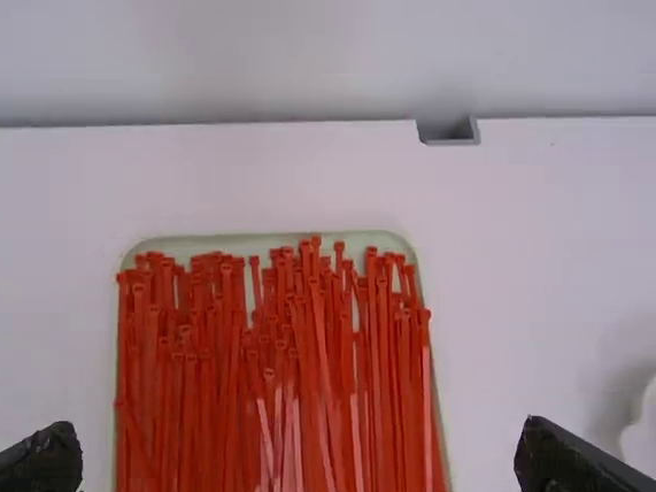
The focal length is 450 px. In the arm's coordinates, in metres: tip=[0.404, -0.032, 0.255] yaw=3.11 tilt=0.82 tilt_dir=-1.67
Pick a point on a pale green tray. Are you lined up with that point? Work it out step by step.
Pale green tray: at (265, 239)
Spot straight below the gripper: (276, 448)
Error right in the picture: about -0.012 m
Error up in the picture: about 0.178 m
Picture right, in the arm's axes = (cos(yaw), sin(yaw)) = (cos(3.11), sin(3.11)) = (-1.000, 0.032)
Picture up, in the arm's axes = (-sin(yaw), cos(yaw)) = (-0.032, -1.000)
Move = error right * picture right + error up * picture up = -0.012 * (-1.000, 0.032) + 0.178 * (-0.032, -1.000) = (0.006, -0.178) m
New position = tip + move = (0.404, -0.032) + (0.006, -0.178) = (0.410, -0.210) m
Distance to move = sqrt(0.006^2 + (-0.178)^2) = 0.178 m
Lined up (within 0.02 m)? 0.178 >= 0.02, so no
